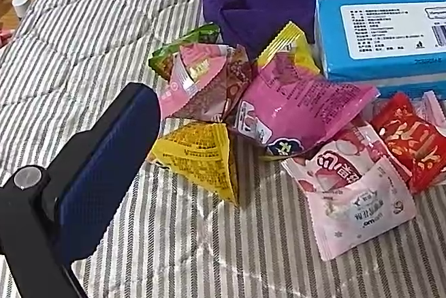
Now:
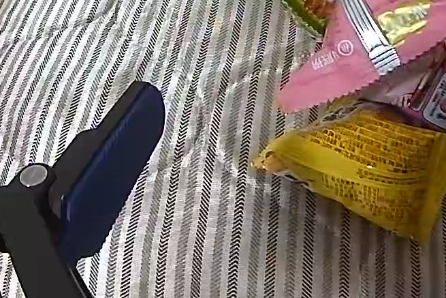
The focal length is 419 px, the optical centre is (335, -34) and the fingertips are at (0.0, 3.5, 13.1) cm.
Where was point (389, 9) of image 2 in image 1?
[193, 67]
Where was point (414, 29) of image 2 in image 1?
[202, 75]
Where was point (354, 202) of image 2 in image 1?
[189, 173]
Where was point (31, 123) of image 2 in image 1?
[17, 151]
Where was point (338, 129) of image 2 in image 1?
[178, 131]
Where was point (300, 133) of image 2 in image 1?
[158, 135]
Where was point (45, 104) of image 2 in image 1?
[25, 141]
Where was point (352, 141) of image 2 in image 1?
[181, 135]
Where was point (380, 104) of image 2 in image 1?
[204, 120]
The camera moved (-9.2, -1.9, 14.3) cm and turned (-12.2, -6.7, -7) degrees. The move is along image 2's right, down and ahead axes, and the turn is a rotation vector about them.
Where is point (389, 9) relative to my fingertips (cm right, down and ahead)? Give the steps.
Same point in image 1: (193, 67)
Lens distortion: too large to triangulate
Estimated depth: about 15.6 cm
Right of the camera = (x - centre x) * depth / focal length = (389 - 335) * 15.6 / 419 = 2.0 cm
Down from the camera = (y - centre y) * depth / focal length = (9 - (-34)) * 15.6 / 419 = 1.6 cm
Offset = (right, down, depth) - fingertips = (2.0, 1.6, 15.6) - (0.0, 3.5, 13.1) = (2.0, -1.9, 2.5) cm
Is that point where the fingertips would close? no
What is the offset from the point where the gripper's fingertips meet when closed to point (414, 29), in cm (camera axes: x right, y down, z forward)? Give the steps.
Same point in image 1: (202, 75)
Lens distortion: too large to triangulate
Estimated depth: about 14.9 cm
Right of the camera = (x - centre x) * depth / focal length = (414 - 335) * 14.9 / 419 = 2.8 cm
Down from the camera = (y - centre y) * depth / focal length = (29 - (-34)) * 14.9 / 419 = 2.2 cm
Offset = (right, down, depth) - fingertips = (2.8, 2.2, 14.9) - (0.0, 3.5, 13.1) = (2.8, -1.3, 1.8) cm
Is that point where the fingertips would close? no
